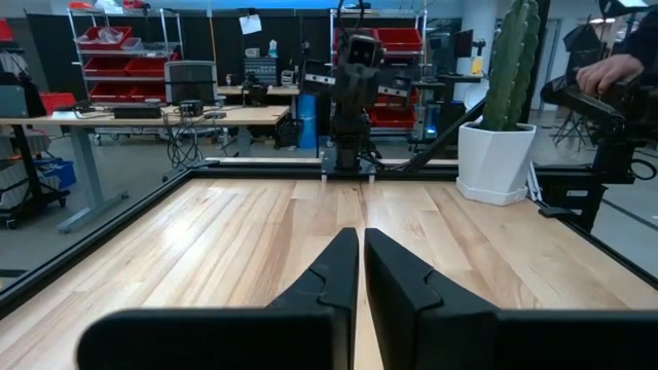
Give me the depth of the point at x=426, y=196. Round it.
0.67 m
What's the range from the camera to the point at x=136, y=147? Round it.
4.54 m
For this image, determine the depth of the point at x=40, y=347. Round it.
0.31 m
